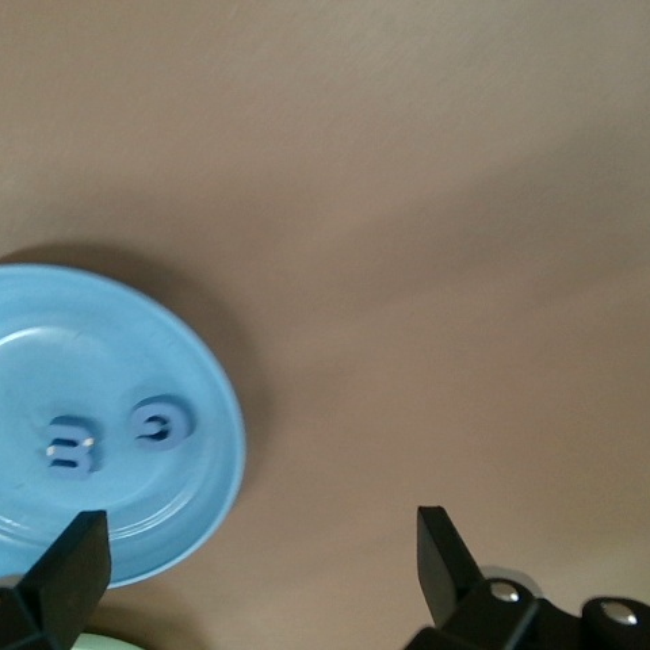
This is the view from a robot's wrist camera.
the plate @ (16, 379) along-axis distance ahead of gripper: 0.12 metres
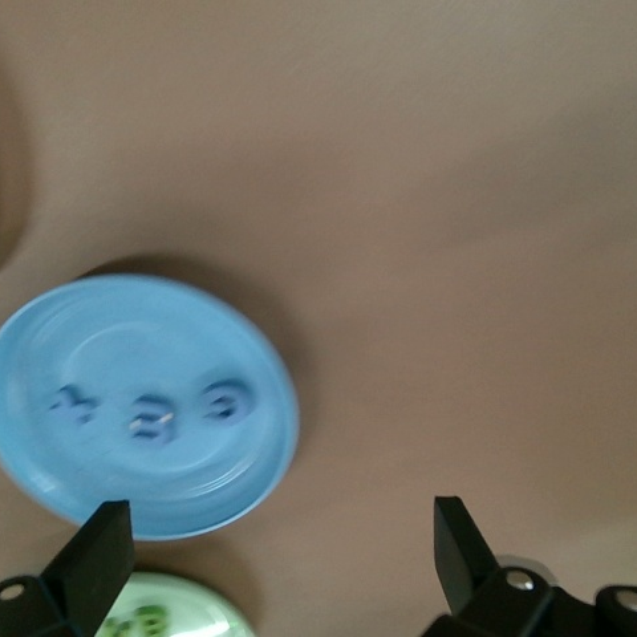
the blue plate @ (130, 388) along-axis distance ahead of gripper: 0.18 metres
